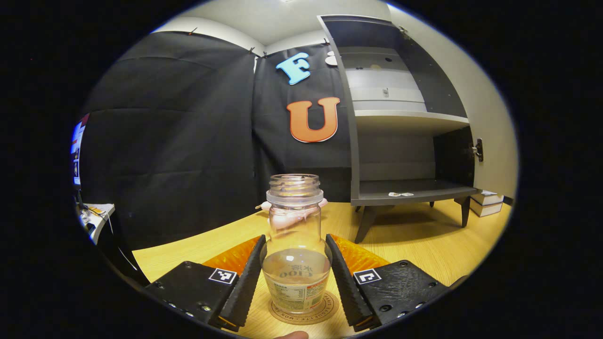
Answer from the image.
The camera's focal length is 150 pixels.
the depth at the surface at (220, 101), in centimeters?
71.3

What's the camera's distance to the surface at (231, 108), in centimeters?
76.5

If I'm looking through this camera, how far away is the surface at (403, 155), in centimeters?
44.4

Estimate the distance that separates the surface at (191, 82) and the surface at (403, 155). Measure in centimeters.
112.3

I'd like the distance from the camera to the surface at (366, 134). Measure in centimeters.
44.9

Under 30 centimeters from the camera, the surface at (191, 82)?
No.

